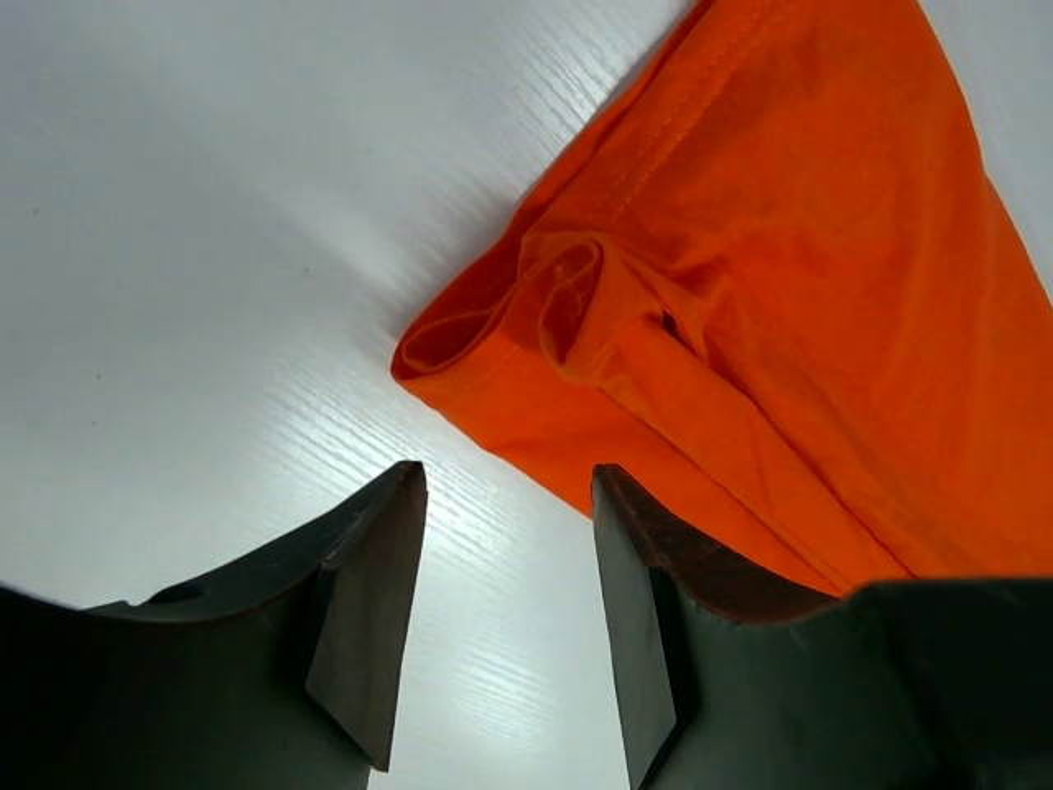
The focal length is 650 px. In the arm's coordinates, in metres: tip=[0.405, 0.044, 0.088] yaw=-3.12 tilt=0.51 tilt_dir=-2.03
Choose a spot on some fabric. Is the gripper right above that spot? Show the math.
Fabric: at (765, 300)
Spot straight below the gripper: (465, 379)
Gap right in the picture ≈ 0.110 m
Gap up in the picture ≈ 0.014 m
Picture right, in the arm's axes = (cos(yaw), sin(yaw)) = (cos(-3.12), sin(-3.12)) = (-1.000, -0.022)
Picture up, in the arm's axes = (-sin(yaw), cos(yaw)) = (0.022, -1.000)
Move = gap right × picture right + gap up × picture up = 0.110 × (-1.000, -0.022) + 0.014 × (0.022, -1.000) = (-0.110, -0.016) m
Goal = tip + move = (0.405, 0.044) + (-0.110, -0.016) = (0.295, 0.028) m
Length of the move = √((-0.110)² + (-0.016)²) = 0.111 m
Lined up (within 0.02 m)? 0.111 ≥ 0.02, so no
